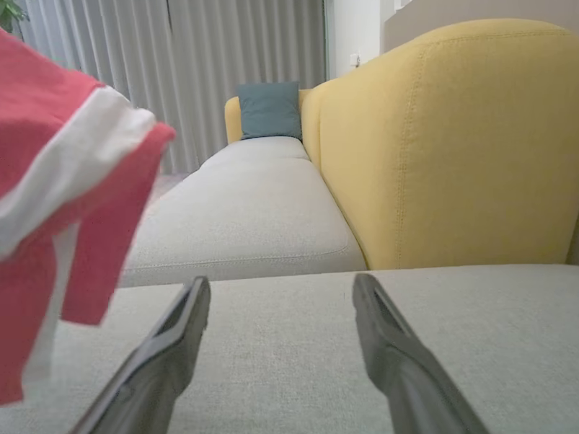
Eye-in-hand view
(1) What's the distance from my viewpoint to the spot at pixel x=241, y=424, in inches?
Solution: about 8.9 inches
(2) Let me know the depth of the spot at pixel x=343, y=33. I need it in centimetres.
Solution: about 264.2 centimetres
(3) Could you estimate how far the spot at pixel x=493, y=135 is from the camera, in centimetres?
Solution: about 51.7 centimetres
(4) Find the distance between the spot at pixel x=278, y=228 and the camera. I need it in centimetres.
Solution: about 70.4 centimetres
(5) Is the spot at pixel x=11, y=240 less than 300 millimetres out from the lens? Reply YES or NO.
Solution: YES
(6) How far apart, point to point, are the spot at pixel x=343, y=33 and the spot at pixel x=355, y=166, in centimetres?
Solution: about 220.4 centimetres
